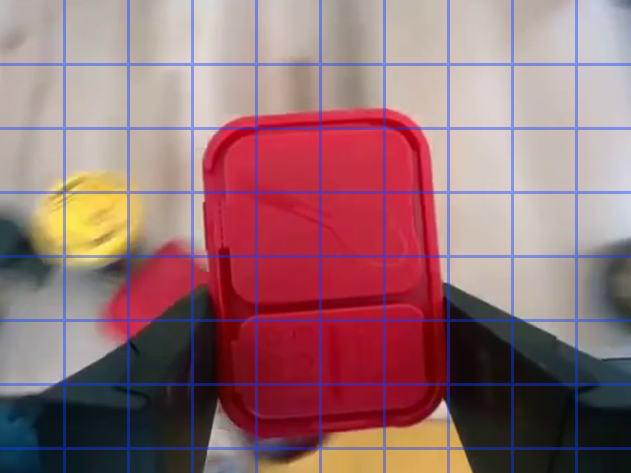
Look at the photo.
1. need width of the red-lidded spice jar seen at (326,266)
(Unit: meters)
0.046 m wide.
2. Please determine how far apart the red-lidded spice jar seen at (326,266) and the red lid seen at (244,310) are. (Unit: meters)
My estimate is 0.019 m.
